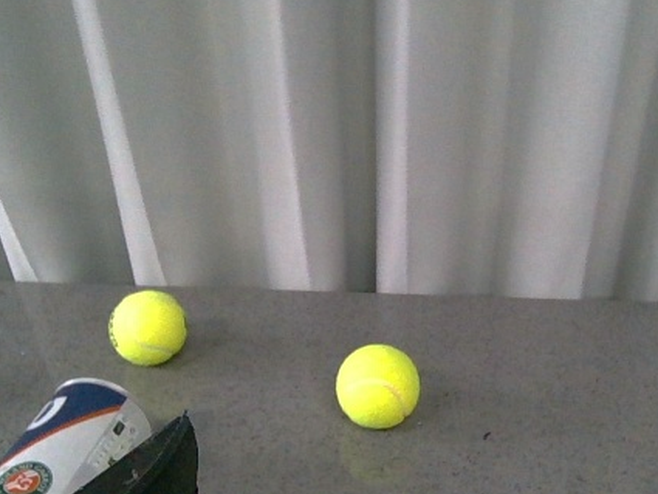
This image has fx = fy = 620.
Query: From this vantage point, how far off is pixel (x=630, y=216)? Write numbers in words.
Result: Six hundred sixty-nine millimetres
Query: What's the range from the camera to the tennis can near (x=28, y=487)? Write numbers in words.
Result: Three hundred seventy millimetres
Query: Distance, pixel (x=3, y=58) to the tennis can near (x=28, y=487)? Write numbers in words.
Result: Four hundred forty-seven millimetres
Query: Estimate how far from the lens pixel (x=496, y=152) is. Write numbers in words.
Result: Six hundred forty-five millimetres
Query: Compute the depth of pixel (x=319, y=22) in camera coordinates. Write numbers in words.
Result: Five hundred eighty-nine millimetres
Query: What's the camera depth reading for pixel (x=593, y=480)? Write numbers in words.
Result: Four hundred thirty-three millimetres
Query: How far does the camera sit from pixel (x=3, y=58)? Write numbers in words.
Result: Six hundred forty-seven millimetres
Query: Is pixel (x=119, y=113) at less than 910 millimetres from the camera? Return a boolean.
Result: True
